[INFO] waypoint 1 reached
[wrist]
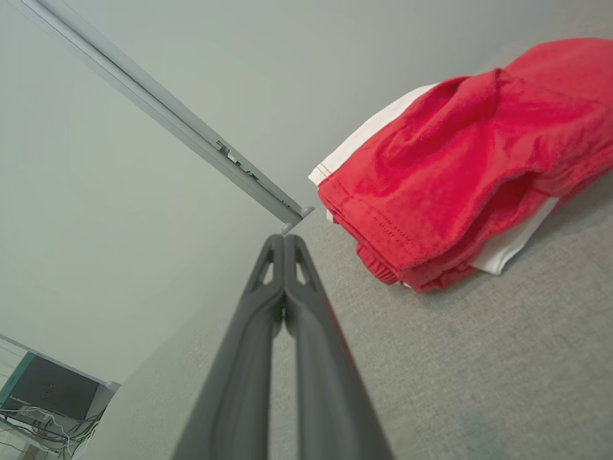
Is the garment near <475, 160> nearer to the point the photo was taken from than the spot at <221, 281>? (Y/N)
Y
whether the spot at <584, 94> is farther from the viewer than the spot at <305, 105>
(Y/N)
N
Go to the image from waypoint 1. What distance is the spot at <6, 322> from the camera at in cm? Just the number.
96
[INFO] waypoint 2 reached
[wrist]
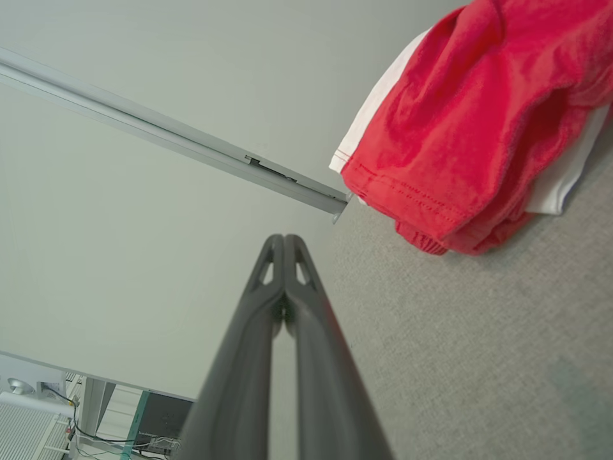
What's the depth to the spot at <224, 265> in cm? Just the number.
87
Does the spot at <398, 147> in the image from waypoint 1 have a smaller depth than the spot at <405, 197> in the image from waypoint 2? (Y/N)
N
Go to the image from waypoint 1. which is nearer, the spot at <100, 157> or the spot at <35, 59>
spot at <35, 59>
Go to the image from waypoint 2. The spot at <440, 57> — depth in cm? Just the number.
19
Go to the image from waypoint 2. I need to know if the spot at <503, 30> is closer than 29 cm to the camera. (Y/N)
Y
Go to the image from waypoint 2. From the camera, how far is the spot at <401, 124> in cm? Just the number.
21
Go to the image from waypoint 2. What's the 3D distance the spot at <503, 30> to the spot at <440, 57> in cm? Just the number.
3
